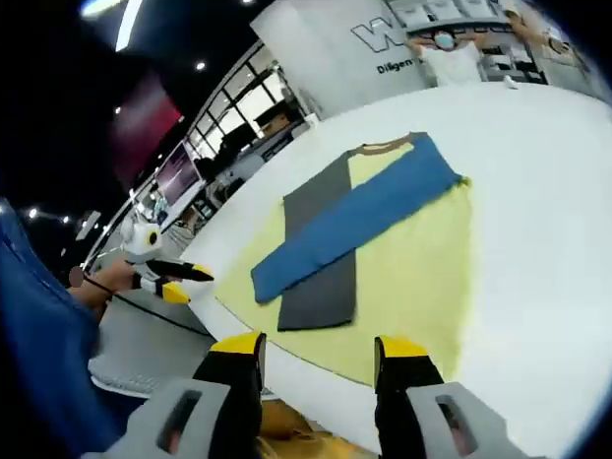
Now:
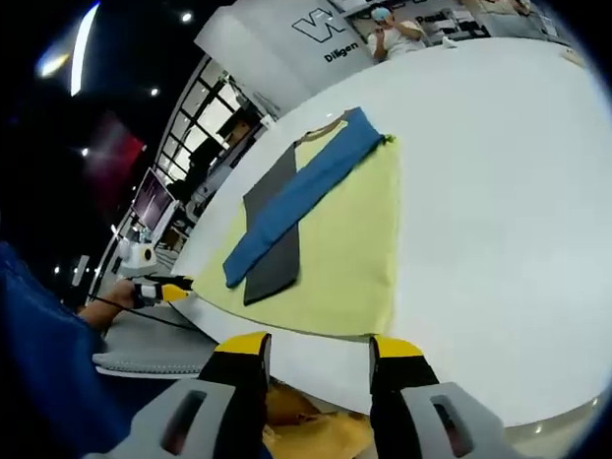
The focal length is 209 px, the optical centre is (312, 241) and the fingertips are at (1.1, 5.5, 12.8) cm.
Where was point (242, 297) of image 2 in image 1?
[276, 320]
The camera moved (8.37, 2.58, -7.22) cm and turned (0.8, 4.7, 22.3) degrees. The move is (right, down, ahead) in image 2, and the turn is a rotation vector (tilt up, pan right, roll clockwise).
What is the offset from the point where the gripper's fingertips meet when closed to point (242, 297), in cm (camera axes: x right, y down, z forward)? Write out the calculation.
In image 1: (276, 320)
Lens distortion: too large to triangulate
Depth ≈ 25.3 cm
Right of the camera ≈ -9.1 cm
Down from the camera ≈ 7.4 cm
From the fingertips = (right, down, depth) - fingertips = (-9.1, 7.4, 25.3) - (1.1, 5.5, 12.8) = (-10.2, 1.9, 12.5) cm
Between the fingers? no
